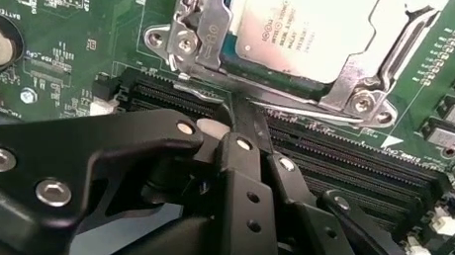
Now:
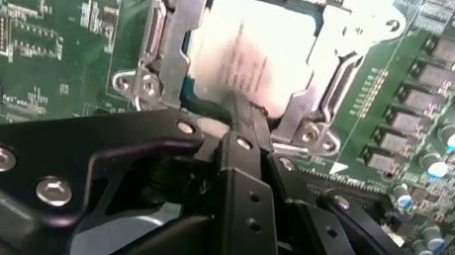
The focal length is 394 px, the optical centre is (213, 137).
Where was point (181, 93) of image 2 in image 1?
[221, 52]
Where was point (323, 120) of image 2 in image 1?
[381, 87]
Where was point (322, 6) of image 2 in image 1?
out of view
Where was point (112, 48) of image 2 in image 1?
out of view
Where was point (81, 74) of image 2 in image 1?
[110, 28]
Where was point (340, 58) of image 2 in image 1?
[410, 15]
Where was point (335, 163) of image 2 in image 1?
[389, 136]
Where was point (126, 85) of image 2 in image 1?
[159, 42]
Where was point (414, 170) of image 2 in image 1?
out of view
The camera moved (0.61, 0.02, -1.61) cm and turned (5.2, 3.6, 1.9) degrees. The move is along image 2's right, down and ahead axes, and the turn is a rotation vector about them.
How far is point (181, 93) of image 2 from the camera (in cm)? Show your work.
In image 1: (221, 52)
Lens distortion: small
Without the rotation = (221, 52) rotated by (-5.2, -3.6, -1.9) degrees = (194, 89)
Shift in x = 194 - 181 = 13 px
Pixels from centre = 194 - 213 = -19 px
Depth = (focal length · move right - pixels from centre · move ahead) / shift = (394 · 0.61 - (-19) · (-1.61)) / 13 = (240.34 - 30.59) / 13 = 209.75 / 13 = 16.1 cm
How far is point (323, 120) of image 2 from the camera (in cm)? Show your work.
In image 1: (381, 87)
Lens distortion: small
Without the rotation = (381, 87) rotated by (-5.2, -3.6, -1.9) degrees = (350, 119)
Shift in x = 350 - 323 = 27 px
Pixels from centre = 350 - 213 = 137 px
Depth = (focal length · move right - pixels from centre · move ahead) / shift = (394 · 0.61 - 137 · (-1.61)) / 27 = (240.34 - (-220.57)) / 27 = 460.91 / 27 = 17.1 cm
